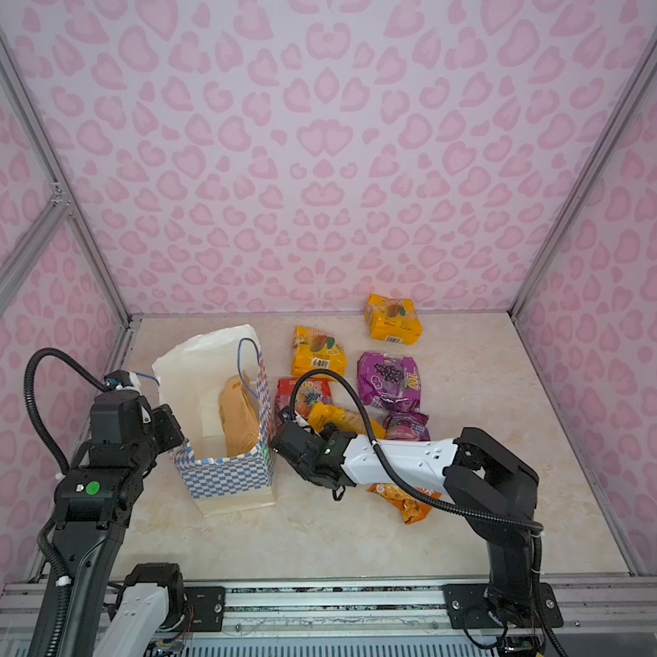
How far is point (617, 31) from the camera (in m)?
0.74
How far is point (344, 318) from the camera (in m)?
1.23
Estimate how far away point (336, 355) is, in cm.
104.9
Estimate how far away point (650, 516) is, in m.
0.82
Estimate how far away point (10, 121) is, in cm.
78.8
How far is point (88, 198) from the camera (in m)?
0.97
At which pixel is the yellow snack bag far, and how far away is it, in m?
(388, 318), 1.107 m
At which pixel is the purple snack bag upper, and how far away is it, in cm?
(389, 382), 99.9 cm
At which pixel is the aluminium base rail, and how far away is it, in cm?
(421, 617), 74.5 cm
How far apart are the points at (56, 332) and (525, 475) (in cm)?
97.0
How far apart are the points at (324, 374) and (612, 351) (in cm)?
67.6
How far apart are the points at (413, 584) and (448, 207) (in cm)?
84.4
